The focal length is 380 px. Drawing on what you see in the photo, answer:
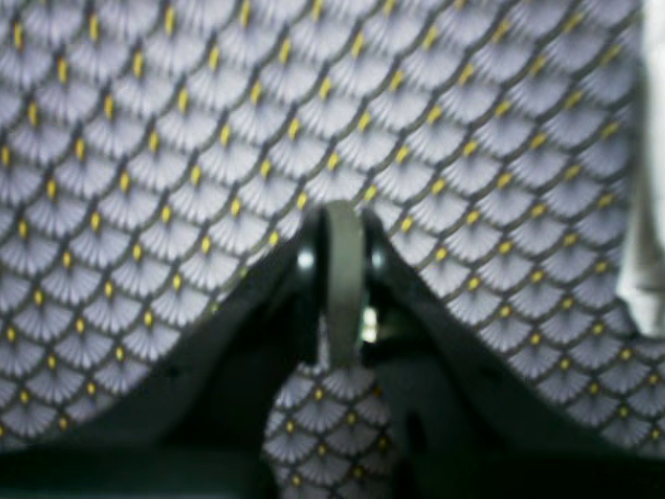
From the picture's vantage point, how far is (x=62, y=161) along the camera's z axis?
0.21 meters

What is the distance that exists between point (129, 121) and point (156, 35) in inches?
1.84

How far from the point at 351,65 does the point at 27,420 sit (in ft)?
0.94

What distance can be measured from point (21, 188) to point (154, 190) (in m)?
0.07

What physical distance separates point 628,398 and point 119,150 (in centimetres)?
33.3

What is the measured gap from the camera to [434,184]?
21.6cm

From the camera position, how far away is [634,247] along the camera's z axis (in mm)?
217

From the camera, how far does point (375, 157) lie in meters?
0.21

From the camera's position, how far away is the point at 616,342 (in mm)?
224

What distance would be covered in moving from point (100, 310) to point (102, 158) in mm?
87

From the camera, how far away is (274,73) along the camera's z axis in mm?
204

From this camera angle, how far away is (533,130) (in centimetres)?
21.4

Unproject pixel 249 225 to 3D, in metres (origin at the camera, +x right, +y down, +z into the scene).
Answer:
(-0.047, -0.014, 0.214)

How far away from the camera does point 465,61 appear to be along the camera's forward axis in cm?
20.8

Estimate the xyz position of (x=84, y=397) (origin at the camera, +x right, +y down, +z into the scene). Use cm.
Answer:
(-15.0, 9.0, 22.6)

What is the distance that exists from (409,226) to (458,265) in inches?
1.50

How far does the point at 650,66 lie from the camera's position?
0.21 metres

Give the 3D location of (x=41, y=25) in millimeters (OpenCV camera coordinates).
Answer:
(-151, -116, 194)
